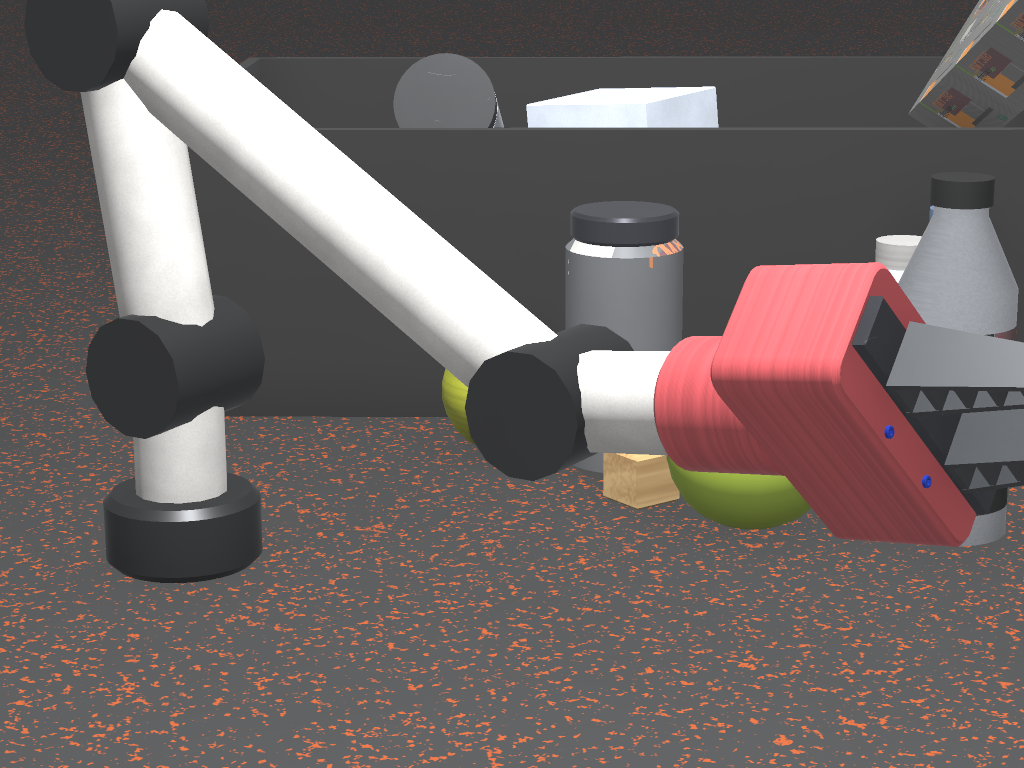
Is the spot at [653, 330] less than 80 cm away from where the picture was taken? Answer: no
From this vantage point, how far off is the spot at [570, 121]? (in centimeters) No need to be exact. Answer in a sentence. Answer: The distance between the lens and the spot at [570, 121] is 140 cm.
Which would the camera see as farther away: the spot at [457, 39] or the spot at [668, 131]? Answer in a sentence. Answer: Of the spot at [457, 39] and the spot at [668, 131], the one with the larger depth is the spot at [457, 39].
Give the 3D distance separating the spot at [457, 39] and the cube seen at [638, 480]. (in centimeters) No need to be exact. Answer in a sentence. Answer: distance from the spot at [457, 39] to the cube seen at [638, 480] is roughly 251 cm
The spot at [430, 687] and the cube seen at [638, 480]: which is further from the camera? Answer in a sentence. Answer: Of the spot at [430, 687] and the cube seen at [638, 480], the one with the larger depth is the cube seen at [638, 480].
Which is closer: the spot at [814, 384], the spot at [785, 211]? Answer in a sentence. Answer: In the comparison between the spot at [814, 384] and the spot at [785, 211], the closer to the camera is the spot at [814, 384].
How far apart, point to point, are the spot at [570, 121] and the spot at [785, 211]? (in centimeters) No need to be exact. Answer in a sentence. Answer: In the real scene, the spot at [570, 121] and the spot at [785, 211] are separated by 21 cm, point to point.
